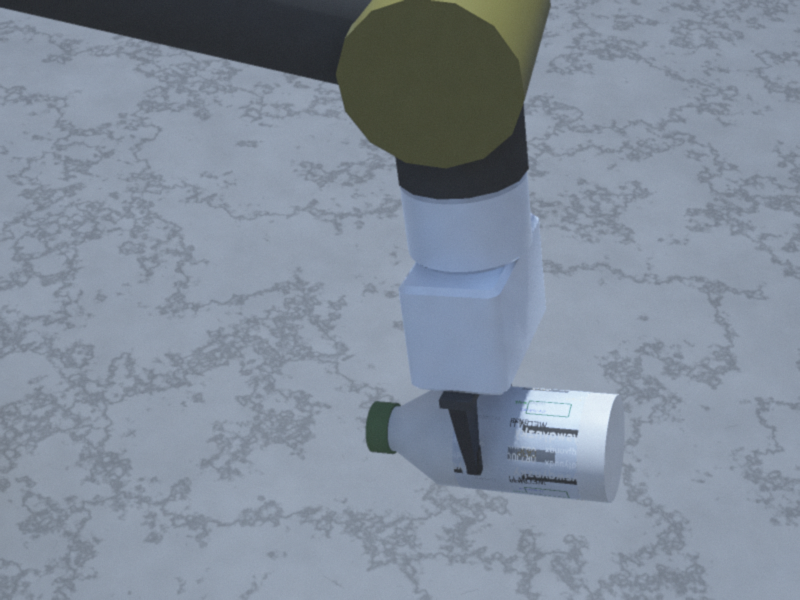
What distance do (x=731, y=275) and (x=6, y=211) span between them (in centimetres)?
66.4

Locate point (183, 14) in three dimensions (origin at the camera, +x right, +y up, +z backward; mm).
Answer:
(-100, 132, -603)

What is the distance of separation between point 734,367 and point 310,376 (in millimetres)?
348

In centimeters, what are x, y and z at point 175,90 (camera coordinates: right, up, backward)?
(-23.7, 22.2, -138.3)

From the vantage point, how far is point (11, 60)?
1.420 metres

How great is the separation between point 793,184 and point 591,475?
68.8cm

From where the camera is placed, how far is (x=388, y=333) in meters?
1.094

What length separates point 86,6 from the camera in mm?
609

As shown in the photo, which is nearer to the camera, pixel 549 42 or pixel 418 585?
pixel 418 585

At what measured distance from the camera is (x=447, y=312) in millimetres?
652

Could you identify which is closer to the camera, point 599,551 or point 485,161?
point 485,161

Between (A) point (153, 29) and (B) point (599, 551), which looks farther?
(B) point (599, 551)

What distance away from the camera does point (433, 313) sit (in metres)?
0.655

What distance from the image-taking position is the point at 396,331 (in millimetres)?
1096

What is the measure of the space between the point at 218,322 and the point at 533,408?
1.470 ft

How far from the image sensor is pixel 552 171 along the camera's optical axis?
4.229 feet

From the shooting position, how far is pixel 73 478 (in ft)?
3.142
